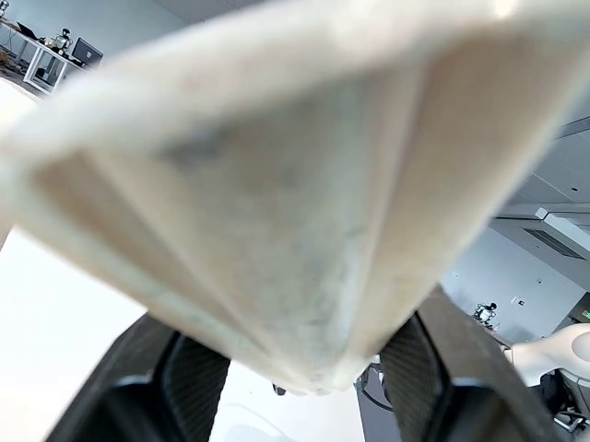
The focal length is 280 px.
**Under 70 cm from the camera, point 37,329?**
Yes

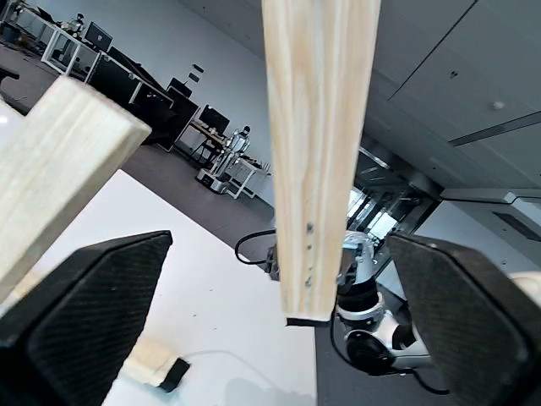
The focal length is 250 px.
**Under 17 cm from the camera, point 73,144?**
Yes

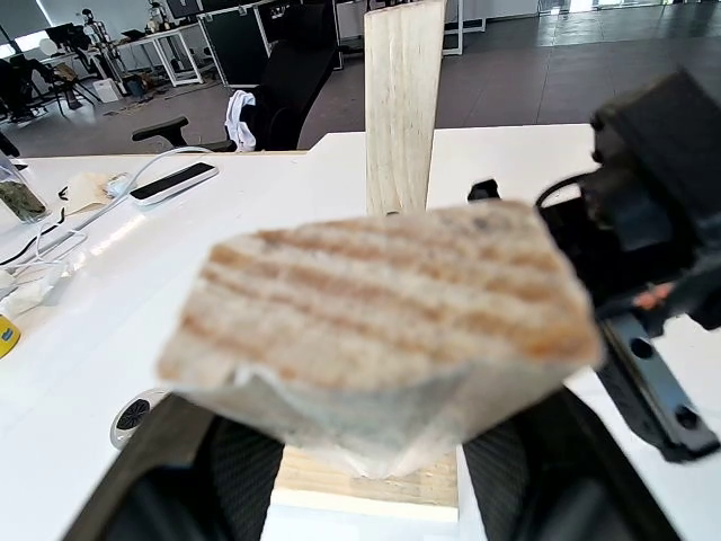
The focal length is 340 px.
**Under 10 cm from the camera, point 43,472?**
No

